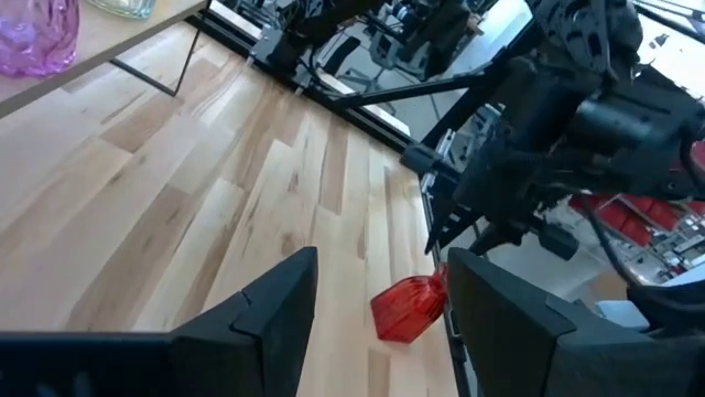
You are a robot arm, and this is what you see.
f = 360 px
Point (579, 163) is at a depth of 282 millimetres.
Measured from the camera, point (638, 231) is 3851 millimetres away.
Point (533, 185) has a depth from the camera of 313 millimetres.
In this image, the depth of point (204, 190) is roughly 414 millimetres.
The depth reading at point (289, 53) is 685 millimetres.
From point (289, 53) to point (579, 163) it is 566 millimetres.
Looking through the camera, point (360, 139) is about 749 millimetres away.
